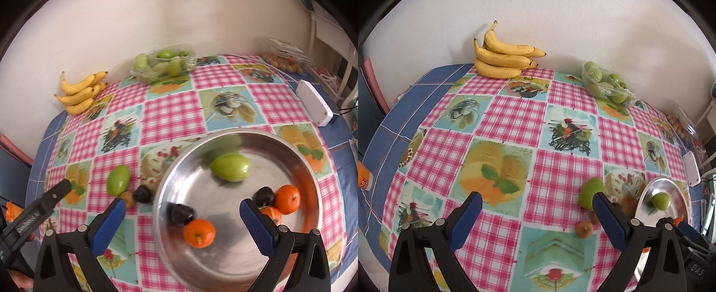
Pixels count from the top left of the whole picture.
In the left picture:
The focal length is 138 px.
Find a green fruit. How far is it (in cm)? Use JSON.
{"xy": [230, 166], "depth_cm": 16.7}
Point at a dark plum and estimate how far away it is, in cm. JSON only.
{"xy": [265, 195], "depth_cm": 14.7}
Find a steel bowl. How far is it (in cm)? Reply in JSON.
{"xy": [241, 265], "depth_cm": 13.1}
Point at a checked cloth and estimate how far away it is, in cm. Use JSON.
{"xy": [172, 117], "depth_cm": 26.7}
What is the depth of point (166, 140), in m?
0.244
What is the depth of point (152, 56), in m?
0.317
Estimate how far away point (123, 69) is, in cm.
38.9
